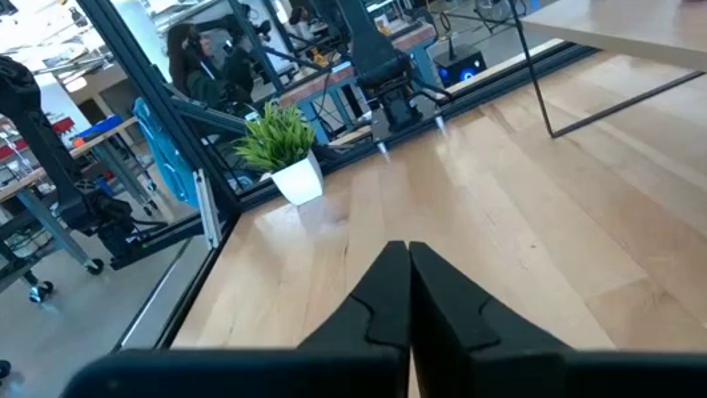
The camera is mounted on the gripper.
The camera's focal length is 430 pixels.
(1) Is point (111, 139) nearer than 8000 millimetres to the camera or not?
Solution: yep
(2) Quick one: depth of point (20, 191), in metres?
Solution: 3.594 metres
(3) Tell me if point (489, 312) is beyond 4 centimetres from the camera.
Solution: yep
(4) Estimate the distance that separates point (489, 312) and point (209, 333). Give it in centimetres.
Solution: 49.0 centimetres
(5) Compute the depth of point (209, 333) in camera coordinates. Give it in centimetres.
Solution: 50.4 centimetres
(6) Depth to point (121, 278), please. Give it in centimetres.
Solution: 353.6 centimetres
